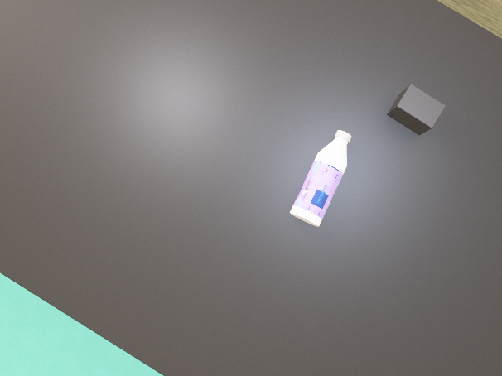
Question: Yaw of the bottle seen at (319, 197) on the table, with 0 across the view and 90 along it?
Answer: About 64°

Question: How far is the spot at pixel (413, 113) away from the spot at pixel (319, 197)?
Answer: About 0.24 m

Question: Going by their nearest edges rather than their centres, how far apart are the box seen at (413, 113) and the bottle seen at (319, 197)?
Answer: About 0.09 m

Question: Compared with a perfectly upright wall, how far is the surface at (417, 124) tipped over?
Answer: About 1°

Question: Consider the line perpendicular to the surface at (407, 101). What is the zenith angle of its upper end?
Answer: About 0°

